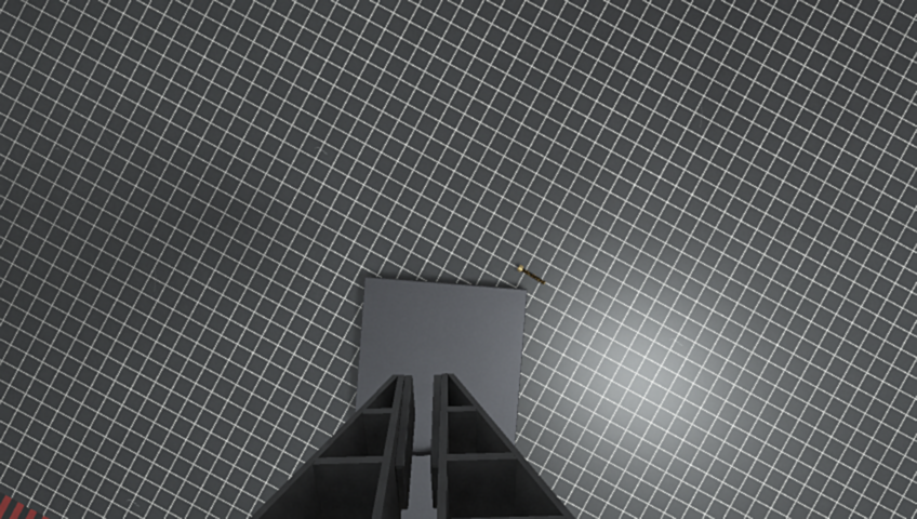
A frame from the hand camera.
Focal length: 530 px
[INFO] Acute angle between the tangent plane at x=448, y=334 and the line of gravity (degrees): 90 degrees
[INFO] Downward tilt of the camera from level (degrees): 89 degrees
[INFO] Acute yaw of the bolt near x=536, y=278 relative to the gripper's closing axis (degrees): 33 degrees
